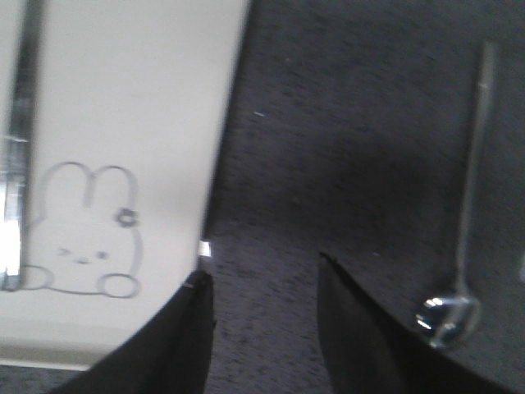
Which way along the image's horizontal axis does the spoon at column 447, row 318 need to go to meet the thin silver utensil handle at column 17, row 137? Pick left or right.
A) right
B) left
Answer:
B
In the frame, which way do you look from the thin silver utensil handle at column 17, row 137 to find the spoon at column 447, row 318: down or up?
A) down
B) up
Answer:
A
